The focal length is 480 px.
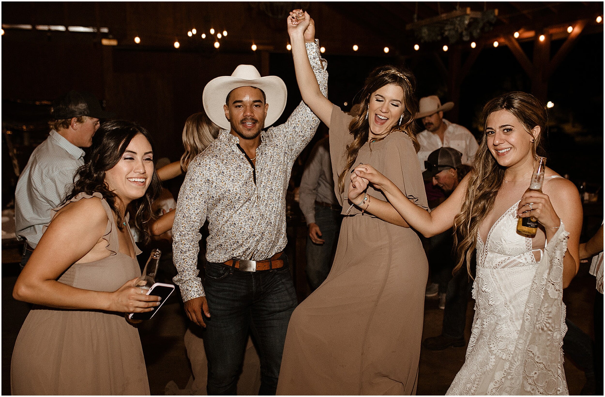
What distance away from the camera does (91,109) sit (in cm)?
343

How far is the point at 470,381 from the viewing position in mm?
2004

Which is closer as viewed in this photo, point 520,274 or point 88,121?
point 520,274

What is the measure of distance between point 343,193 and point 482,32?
9851 mm

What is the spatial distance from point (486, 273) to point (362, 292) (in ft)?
1.78

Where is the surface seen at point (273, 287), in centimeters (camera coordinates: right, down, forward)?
(-15, 47, 252)

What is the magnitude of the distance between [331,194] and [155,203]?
6.11 ft

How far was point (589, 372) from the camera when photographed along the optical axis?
2971mm

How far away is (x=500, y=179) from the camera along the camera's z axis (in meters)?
2.18

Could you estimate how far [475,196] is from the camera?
2180mm

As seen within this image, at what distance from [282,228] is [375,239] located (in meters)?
0.58

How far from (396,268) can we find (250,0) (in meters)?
5.09

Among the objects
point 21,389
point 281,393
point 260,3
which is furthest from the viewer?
point 260,3

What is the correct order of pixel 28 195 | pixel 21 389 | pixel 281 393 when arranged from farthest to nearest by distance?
pixel 28 195, pixel 281 393, pixel 21 389

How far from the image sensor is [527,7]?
9.01 meters

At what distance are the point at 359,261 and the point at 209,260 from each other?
31.6 inches

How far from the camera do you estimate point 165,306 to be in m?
4.81

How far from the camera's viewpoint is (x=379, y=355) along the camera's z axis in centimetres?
217

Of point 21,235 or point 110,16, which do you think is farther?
point 110,16

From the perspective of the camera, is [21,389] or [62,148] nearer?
[21,389]

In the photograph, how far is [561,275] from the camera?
1801mm

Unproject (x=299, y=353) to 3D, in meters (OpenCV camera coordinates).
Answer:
(-0.01, 0.73, 2.26)

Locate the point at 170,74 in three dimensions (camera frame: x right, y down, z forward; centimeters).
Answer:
(-293, -274, 1062)
